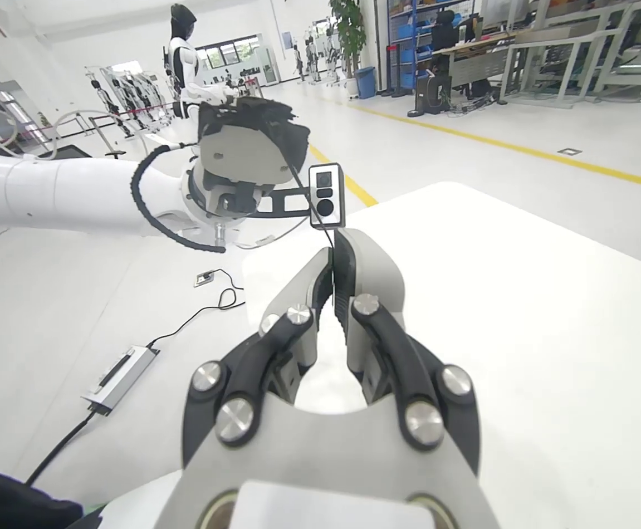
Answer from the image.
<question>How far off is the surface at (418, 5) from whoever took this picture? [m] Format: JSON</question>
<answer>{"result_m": 3.58}</answer>
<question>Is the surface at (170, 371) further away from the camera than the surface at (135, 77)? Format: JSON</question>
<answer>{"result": false}</answer>
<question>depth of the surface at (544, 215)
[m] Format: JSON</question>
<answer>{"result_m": 1.41}</answer>
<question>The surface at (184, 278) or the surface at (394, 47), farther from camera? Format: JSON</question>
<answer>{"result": "surface at (394, 47)"}</answer>
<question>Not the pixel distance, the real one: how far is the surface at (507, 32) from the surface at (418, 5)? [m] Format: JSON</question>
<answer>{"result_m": 1.66}</answer>
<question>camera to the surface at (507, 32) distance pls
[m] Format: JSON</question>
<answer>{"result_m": 2.79}</answer>
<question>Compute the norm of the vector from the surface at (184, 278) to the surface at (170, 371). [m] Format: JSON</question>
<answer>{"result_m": 0.67}</answer>
